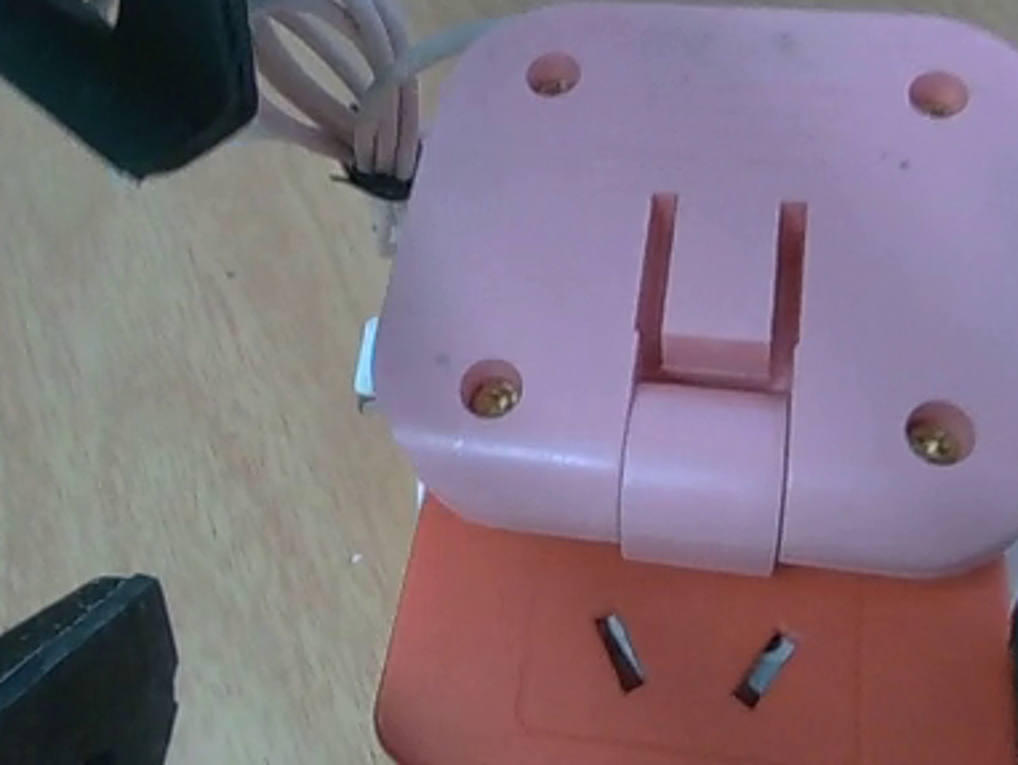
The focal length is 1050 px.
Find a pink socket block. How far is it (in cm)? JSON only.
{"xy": [752, 249], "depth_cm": 9.9}
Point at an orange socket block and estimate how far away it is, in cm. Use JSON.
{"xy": [568, 686], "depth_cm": 9.6}
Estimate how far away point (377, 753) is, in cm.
17.7
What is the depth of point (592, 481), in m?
0.092
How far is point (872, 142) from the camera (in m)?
0.103
